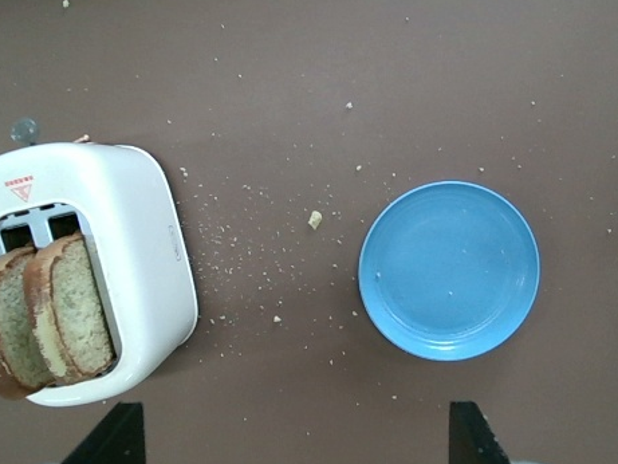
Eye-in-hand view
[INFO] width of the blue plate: 196 mm
